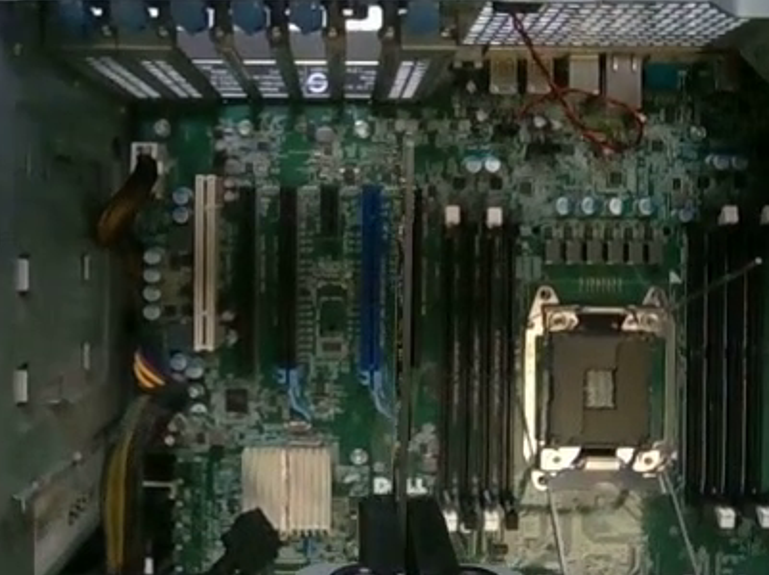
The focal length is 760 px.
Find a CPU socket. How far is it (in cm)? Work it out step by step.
Location: (599, 388)
Endpoints: (599, 305), (599, 470)
Size in pixels = 470 - 305 = 165 px
Actual size ≈ 8.3 cm
Distance = focal length · actual size / size in pixels = 760 · 8.3 / 165 = 38.2 cm
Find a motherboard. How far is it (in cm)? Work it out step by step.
Location: (488, 298)
Endpoints: (137, 341), (764, 341)
Size in pixels = 764 - 137 = 627 px
Actual size ≈ 31.3 cm
Distance = focal length · actual size / size in pixels = 760 · 31.3 / 627 = 37.9 cm
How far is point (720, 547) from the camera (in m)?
0.38
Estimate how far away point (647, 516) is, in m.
0.38
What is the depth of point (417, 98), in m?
0.37
